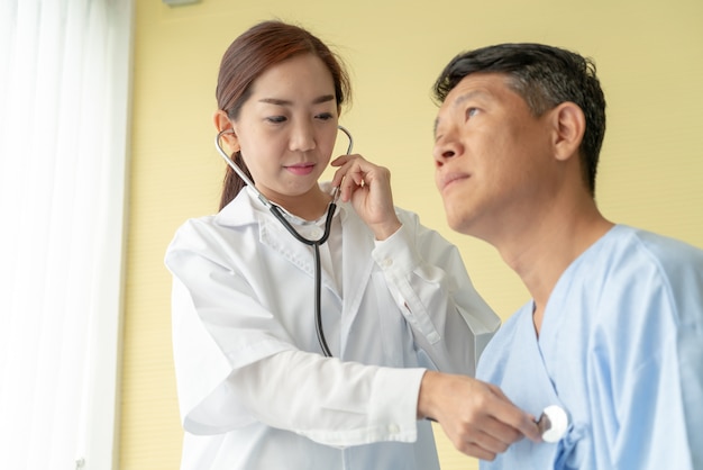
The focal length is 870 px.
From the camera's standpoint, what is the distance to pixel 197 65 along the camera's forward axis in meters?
3.31

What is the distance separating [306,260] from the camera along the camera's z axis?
166 centimetres

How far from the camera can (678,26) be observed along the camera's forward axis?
3.03 m

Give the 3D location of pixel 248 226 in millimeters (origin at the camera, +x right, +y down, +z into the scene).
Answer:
(-203, -17, 1707)

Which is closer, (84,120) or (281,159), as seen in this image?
(281,159)

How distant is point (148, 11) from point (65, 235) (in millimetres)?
1061

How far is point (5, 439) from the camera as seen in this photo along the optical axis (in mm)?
2424

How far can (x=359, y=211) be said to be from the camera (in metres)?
1.70

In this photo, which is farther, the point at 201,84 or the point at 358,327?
the point at 201,84

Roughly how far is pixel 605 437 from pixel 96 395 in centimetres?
222

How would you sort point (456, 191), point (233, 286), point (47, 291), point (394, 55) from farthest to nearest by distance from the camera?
point (394, 55)
point (47, 291)
point (233, 286)
point (456, 191)

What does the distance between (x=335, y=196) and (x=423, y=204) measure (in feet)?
4.25

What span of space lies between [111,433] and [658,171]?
2064 millimetres

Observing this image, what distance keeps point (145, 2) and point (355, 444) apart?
8.25ft

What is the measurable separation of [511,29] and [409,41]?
1.22ft

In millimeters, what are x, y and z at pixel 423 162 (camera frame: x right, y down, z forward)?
(256, -256, 3062)

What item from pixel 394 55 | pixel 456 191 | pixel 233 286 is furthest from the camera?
pixel 394 55

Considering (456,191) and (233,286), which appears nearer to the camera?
(456,191)

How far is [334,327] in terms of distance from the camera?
1.63 metres

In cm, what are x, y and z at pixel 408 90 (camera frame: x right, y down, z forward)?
(21, -52, 314)

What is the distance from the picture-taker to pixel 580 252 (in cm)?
129

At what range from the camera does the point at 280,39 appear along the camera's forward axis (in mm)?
1677

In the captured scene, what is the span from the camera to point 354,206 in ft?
5.66
